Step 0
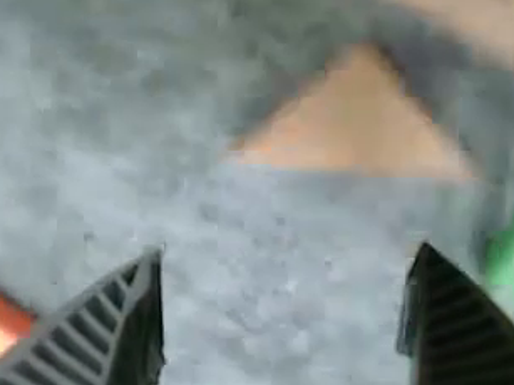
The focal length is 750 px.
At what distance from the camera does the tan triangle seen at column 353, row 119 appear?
15 cm
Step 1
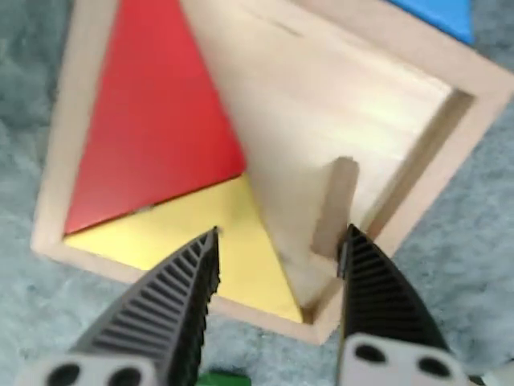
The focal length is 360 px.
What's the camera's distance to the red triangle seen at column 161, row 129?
12 cm
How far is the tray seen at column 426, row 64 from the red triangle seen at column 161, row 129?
8 cm
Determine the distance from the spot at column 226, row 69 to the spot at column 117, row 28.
3 cm
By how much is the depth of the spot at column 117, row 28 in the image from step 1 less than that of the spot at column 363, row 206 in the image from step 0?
5 cm
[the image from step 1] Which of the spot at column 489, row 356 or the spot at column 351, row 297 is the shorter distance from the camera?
the spot at column 351, row 297
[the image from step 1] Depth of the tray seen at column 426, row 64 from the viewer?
11 cm
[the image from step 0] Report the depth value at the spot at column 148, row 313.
12 cm
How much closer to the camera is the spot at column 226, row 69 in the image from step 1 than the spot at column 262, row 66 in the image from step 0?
3 cm
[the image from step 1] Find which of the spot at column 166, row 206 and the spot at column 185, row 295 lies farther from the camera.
the spot at column 166, row 206
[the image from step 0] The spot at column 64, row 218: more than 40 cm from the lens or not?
nope
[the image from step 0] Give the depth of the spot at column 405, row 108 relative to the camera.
14 cm
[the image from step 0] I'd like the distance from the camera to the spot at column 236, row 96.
15 cm
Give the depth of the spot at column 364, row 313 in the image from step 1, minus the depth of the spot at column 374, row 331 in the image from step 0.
-8 cm
